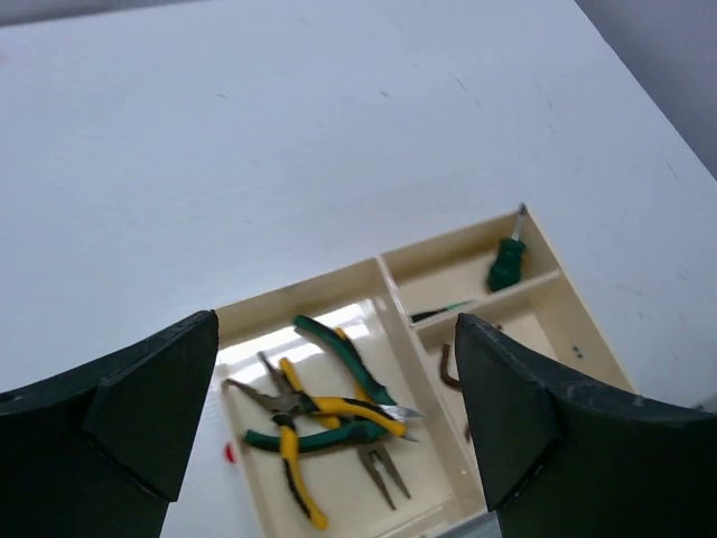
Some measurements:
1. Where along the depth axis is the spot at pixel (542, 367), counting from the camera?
9.4 centimeters
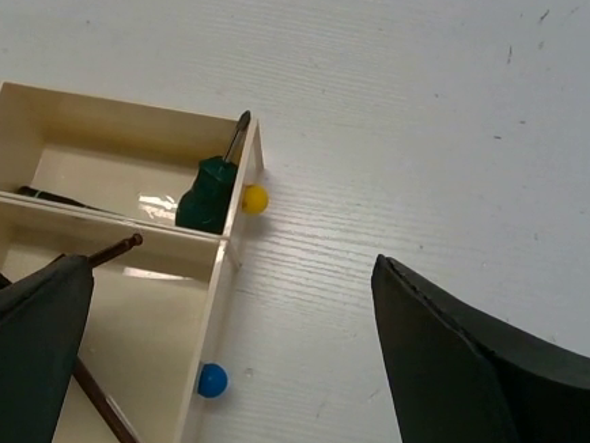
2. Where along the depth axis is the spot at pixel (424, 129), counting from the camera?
38.6 centimeters
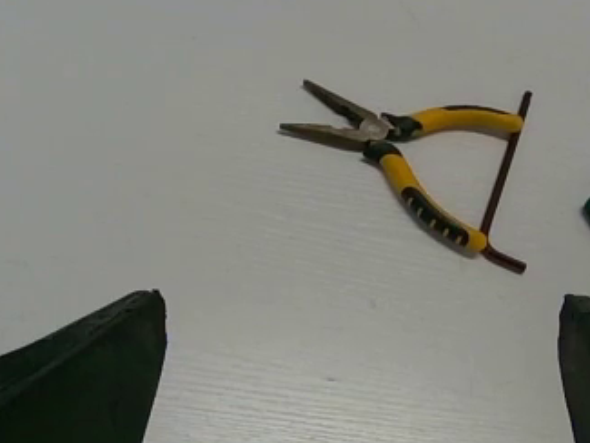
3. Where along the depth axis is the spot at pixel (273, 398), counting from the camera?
38.0 centimeters
